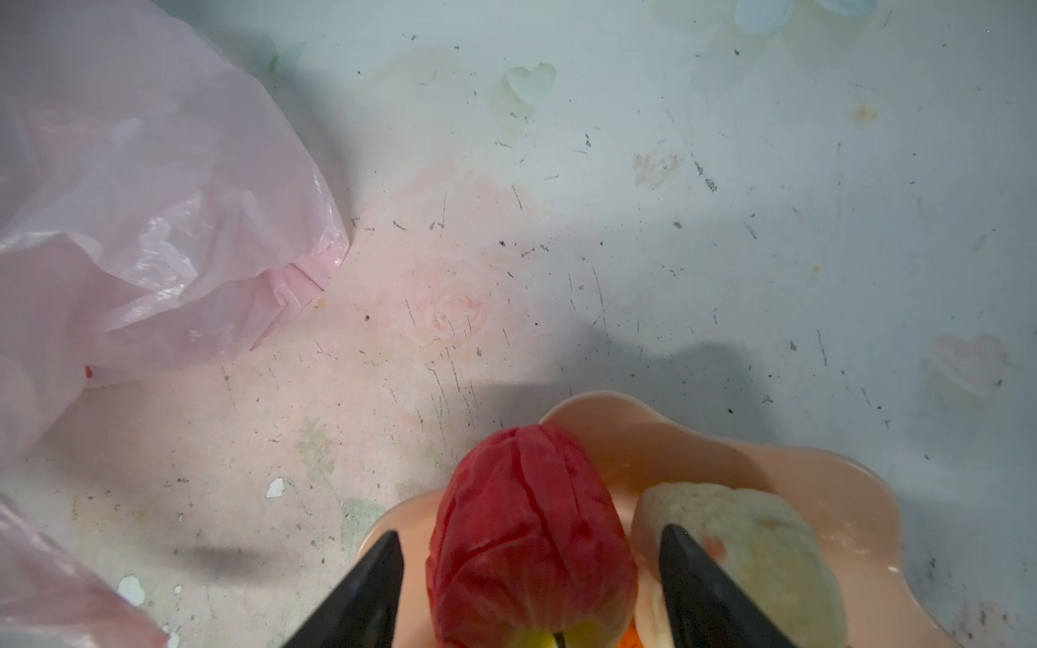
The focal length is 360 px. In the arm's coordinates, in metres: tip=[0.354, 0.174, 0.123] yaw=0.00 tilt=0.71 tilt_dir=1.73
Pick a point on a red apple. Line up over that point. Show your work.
Red apple: at (531, 570)
Where the gripper would land: (524, 542)
Error right in the image ≈ 0.001 m
Error up in the image ≈ -0.007 m
Image right, in the arm's axes = (cos(yaw), sin(yaw)) = (cos(0.00), sin(0.00)) = (1.000, 0.000)
Image up, in the arm's axes = (-sin(yaw), cos(yaw)) = (0.000, 1.000)
Move = error right × image right + error up × image up = 0.001 × (1.000, 0.000) + (-0.007) × (0.000, 1.000) = (0.001, -0.007) m
Target = tip + move = (0.354, 0.174) + (0.001, -0.007) = (0.355, 0.167) m
Distance to move = √(0.001² + (-0.007)²) = 0.007 m
Lined up before moving (within 0.02 m)? 0.007 < 0.02, so yes
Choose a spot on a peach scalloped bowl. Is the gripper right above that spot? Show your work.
Peach scalloped bowl: at (642, 451)
Where the gripper would land: (524, 542)
Error right in the image ≈ 0.042 m
Error up in the image ≈ 0.019 m
Image right, in the arm's axes = (cos(yaw), sin(yaw)) = (cos(0.00), sin(0.00)) = (1.000, 0.000)
Image up, in the arm's axes = (-sin(yaw), cos(yaw)) = (0.000, 1.000)
Move = error right × image right + error up × image up = 0.042 × (1.000, 0.000) + 0.019 × (0.000, 1.000) = (0.042, 0.019) m
Target = tip + move = (0.354, 0.174) + (0.042, 0.019) = (0.396, 0.193) m
Distance to move = √(0.042² + 0.019²) = 0.046 m
Lined up (within 0.02 m)? 0.046 ≥ 0.02, so no
